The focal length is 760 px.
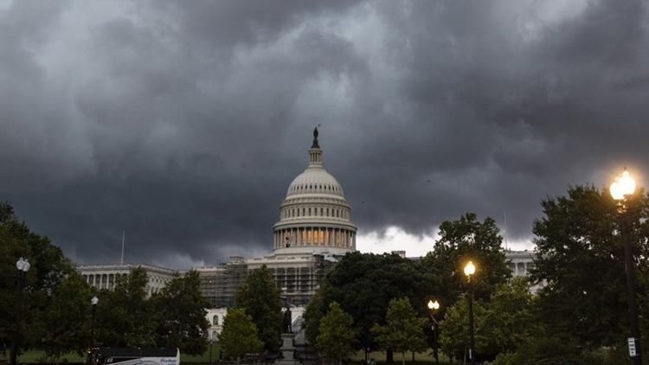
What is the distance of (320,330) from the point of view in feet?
244

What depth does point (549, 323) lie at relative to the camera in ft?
156

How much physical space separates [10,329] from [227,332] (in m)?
24.0

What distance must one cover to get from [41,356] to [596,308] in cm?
5432

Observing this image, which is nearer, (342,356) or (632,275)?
(632,275)

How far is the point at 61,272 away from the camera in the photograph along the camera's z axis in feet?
249

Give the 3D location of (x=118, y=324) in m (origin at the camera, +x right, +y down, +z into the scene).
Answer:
(-17.75, 12.24, 65.31)

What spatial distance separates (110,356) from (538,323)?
1082 inches

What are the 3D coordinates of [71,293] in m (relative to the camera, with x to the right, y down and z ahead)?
(-20.56, 9.03, 61.69)

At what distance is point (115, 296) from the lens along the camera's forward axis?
67688mm

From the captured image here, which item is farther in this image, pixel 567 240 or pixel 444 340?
pixel 444 340

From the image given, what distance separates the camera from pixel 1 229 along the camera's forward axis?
5972cm

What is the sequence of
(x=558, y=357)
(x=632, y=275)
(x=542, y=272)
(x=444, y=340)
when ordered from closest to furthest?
(x=632, y=275) → (x=558, y=357) → (x=542, y=272) → (x=444, y=340)

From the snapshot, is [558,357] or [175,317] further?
[175,317]

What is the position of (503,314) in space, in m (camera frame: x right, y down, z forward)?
(14.22, 10.50, 60.44)

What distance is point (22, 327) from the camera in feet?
179

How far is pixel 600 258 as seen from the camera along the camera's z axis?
145 feet

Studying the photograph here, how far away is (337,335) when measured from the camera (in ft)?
237

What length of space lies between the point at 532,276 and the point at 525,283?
11271mm

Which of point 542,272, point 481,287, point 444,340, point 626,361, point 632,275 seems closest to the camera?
point 632,275

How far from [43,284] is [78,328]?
15.8 metres

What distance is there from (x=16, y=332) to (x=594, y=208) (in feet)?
107

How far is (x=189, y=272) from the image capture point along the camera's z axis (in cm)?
7469
